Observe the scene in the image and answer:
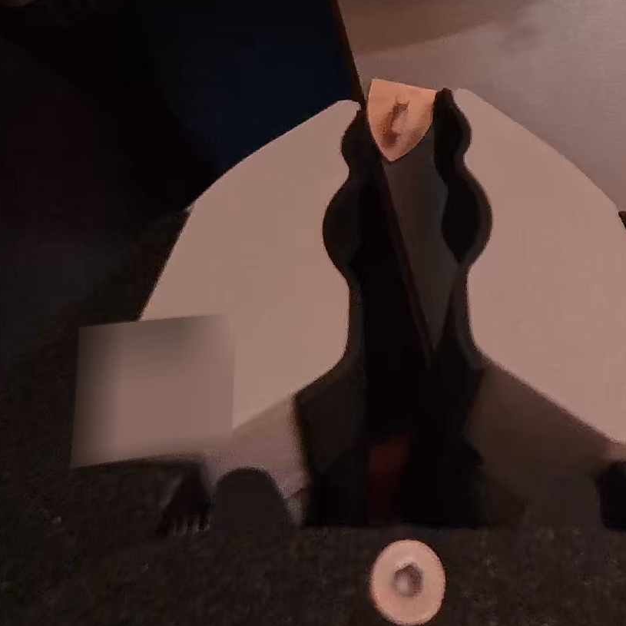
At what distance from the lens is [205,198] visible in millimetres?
98

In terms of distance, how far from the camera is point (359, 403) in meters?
0.080

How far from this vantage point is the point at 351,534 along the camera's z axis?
0.059 metres

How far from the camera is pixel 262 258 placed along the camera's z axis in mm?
88

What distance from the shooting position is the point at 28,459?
0.072m

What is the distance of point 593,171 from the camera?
133 mm
